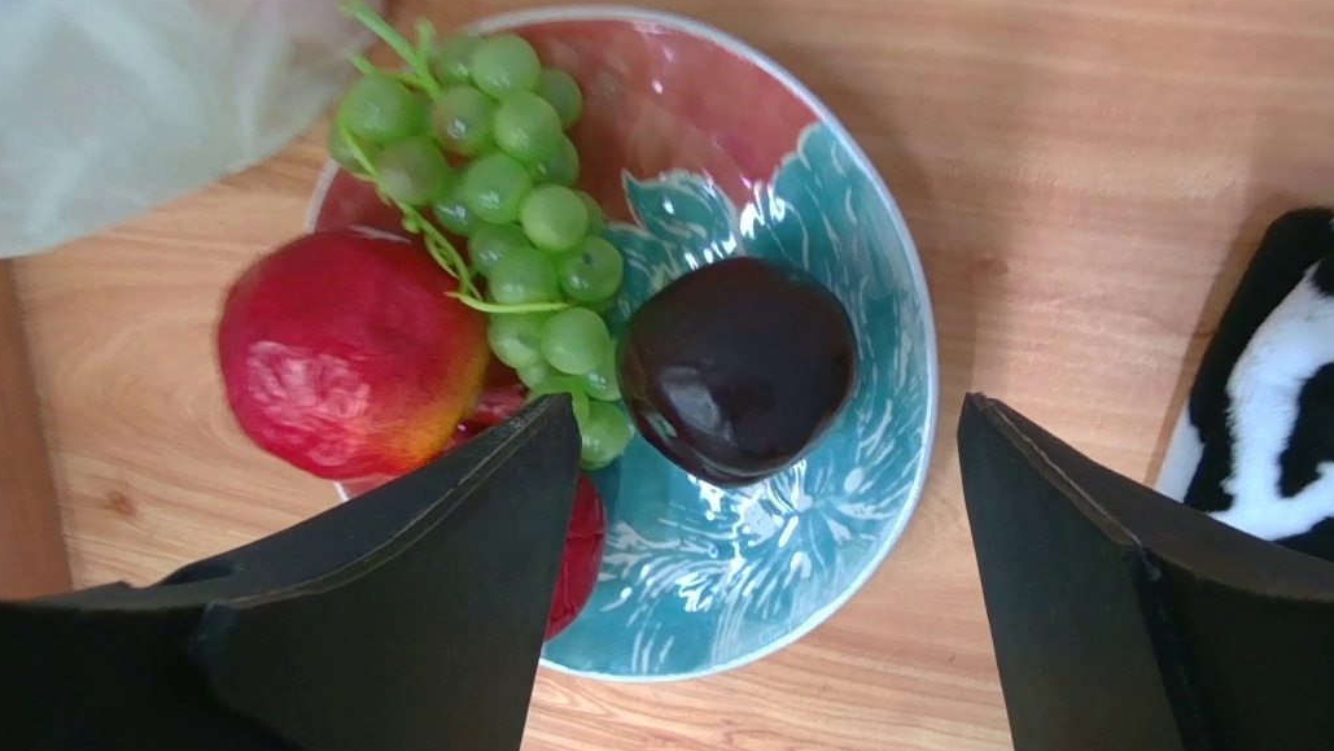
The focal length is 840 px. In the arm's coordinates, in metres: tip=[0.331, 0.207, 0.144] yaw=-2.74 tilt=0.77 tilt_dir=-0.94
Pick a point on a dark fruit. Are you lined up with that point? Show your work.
Dark fruit: at (735, 346)
Going straight down, the gripper lands at: (824, 352)
Gap right in the image: about -0.020 m
Gap up in the image: about 0.003 m
Image right, in the arm's axes = (cos(yaw), sin(yaw)) = (cos(-2.74), sin(-2.74)) = (-0.920, -0.391)
Image up, in the arm's axes = (-sin(yaw), cos(yaw)) = (0.391, -0.920)
Move = gap right * image right + gap up * image up = -0.020 * (-0.920, -0.391) + 0.003 * (0.391, -0.920) = (0.020, 0.005) m
Goal = tip + move = (0.331, 0.207) + (0.020, 0.005) = (0.351, 0.212) m
Length of the move = sqrt(0.020^2 + 0.005^2) = 0.021 m
Lined up (within 0.02 m)? 0.021 >= 0.02, so no
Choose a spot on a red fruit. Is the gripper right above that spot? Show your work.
Red fruit: at (355, 350)
Going straight down, the gripper lands at: (824, 352)
Gap right in the image: about -0.121 m
Gap up in the image: about 0.001 m
Image right, in the arm's axes = (cos(yaw), sin(yaw)) = (cos(-2.74), sin(-2.74)) = (-0.920, -0.391)
Image up, in the arm's axes = (-sin(yaw), cos(yaw)) = (0.391, -0.920)
Move = gap right * image right + gap up * image up = -0.121 * (-0.920, -0.391) + 0.001 * (0.391, -0.920) = (0.112, 0.046) m
Goal = tip + move = (0.331, 0.207) + (0.112, 0.046) = (0.443, 0.253) m
Length of the move = sqrt(0.112^2 + 0.046^2) = 0.121 m
Lined up (within 0.02 m)? 0.121 >= 0.02, so no
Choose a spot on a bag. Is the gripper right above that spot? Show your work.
Bag: at (153, 39)
Going straight down, the gripper lands at: (824, 352)
Gap right in the image: about -0.160 m
Gap up in the image: about 0.080 m
Image right, in the arm's axes = (cos(yaw), sin(yaw)) = (cos(-2.74), sin(-2.74)) = (-0.920, -0.391)
Image up, in the arm's axes = (-sin(yaw), cos(yaw)) = (0.391, -0.920)
Move = gap right * image right + gap up * image up = -0.160 * (-0.920, -0.391) + 0.080 * (0.391, -0.920) = (0.178, -0.011) m
Goal = tip + move = (0.331, 0.207) + (0.178, -0.011) = (0.509, 0.196) m
Length of the move = sqrt(0.178^2 + (-0.011)^2) = 0.178 m
Lined up (within 0.02 m)? 0.178 >= 0.02, so no
